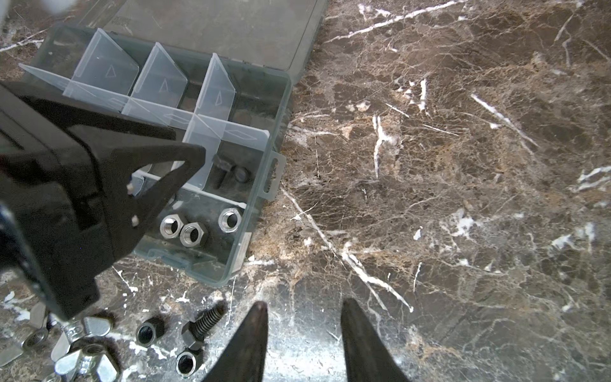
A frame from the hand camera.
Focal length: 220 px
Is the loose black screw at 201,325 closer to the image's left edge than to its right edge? Yes
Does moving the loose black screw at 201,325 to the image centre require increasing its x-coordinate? Yes
